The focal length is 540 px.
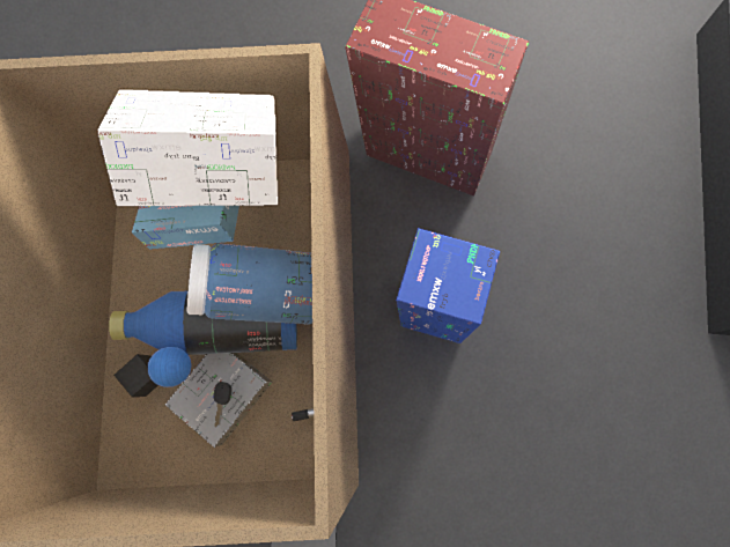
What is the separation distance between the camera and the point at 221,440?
1.977 ft

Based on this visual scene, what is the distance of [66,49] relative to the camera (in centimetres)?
75.2

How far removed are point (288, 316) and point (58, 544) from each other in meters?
0.241

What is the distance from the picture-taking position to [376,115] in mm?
563

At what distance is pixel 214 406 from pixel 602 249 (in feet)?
1.591

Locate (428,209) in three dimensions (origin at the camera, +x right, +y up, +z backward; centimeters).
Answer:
(8.0, 7.9, -66.1)

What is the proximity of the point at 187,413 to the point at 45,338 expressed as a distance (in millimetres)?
158

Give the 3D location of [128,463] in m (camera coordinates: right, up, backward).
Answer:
(-0.263, -0.212, -0.627)

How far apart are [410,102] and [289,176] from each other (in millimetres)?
226

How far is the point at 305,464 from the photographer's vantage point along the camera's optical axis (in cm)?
60.9

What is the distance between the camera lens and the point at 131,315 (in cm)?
57.9

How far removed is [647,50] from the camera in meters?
0.681

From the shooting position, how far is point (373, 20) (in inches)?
18.43

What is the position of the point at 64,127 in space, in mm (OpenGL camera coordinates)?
(-318, 155, -597)

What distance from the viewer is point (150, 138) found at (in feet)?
1.369

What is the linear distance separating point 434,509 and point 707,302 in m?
0.399

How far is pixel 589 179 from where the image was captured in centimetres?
65.1
